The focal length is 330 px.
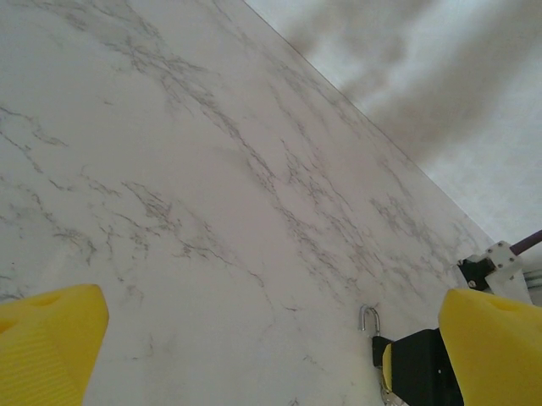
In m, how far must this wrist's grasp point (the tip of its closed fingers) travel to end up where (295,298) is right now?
0.202

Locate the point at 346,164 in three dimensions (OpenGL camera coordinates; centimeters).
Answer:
(10.1, 4.9, -43.7)

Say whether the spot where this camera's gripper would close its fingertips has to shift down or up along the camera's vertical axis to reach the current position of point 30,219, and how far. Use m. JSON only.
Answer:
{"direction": "up", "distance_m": 0.020}

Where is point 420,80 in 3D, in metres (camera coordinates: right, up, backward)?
(0.216, 0.174, -0.472)

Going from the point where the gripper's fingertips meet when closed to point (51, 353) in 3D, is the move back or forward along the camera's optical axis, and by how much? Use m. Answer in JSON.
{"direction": "back", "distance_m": 0.023}

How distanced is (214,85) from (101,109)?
4.90 inches

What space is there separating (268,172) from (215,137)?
0.207 ft

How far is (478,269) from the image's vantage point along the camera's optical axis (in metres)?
0.265

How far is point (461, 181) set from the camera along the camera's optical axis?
604mm

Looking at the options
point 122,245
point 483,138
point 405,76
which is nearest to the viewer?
point 122,245

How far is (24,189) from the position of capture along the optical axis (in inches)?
7.47

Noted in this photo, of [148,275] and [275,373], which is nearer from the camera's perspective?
[148,275]

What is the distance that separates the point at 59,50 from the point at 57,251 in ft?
0.497

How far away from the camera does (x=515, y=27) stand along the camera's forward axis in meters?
0.396

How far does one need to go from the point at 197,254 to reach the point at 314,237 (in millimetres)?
135

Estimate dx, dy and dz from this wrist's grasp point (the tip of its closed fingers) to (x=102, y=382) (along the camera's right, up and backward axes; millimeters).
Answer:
(-92, -68, -82)

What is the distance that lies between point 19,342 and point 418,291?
1.455 ft

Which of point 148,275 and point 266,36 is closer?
point 148,275

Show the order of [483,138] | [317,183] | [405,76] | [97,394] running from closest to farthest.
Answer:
[97,394], [317,183], [405,76], [483,138]

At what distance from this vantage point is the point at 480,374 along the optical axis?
0.077m

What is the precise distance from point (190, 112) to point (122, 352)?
0.199 metres

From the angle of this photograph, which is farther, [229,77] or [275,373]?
[229,77]

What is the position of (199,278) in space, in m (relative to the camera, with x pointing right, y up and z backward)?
(-0.051, -0.055, -0.238)

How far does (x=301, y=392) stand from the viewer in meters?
0.254

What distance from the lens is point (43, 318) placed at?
71 mm

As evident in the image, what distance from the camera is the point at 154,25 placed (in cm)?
31.2

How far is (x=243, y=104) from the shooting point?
350 millimetres
